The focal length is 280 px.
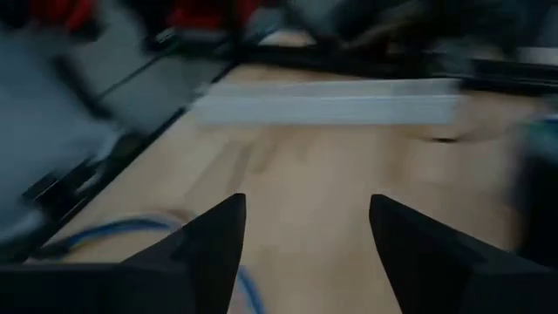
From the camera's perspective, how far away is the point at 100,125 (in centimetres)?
85.3

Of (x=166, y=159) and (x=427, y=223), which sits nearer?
(x=427, y=223)

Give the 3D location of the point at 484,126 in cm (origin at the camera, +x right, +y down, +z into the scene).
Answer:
(29.0, -4.6, 40.1)

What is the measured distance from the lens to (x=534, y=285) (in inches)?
1.69

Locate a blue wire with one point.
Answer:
(114, 231)

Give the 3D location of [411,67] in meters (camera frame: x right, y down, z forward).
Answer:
(0.225, -0.157, 0.489)

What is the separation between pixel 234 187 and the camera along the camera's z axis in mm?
375

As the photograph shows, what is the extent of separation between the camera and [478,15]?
0.515 feet

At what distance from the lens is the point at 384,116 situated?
41.9 centimetres

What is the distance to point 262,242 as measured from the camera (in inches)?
12.34

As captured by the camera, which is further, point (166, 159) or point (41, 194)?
point (166, 159)

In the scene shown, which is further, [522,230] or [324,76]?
[324,76]

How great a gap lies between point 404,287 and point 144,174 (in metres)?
0.410

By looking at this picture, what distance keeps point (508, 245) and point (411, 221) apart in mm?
282

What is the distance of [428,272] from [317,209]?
26.9 cm

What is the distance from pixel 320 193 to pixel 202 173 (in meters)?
0.169

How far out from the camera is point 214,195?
1.213ft

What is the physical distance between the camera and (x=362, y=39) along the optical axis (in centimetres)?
21.1
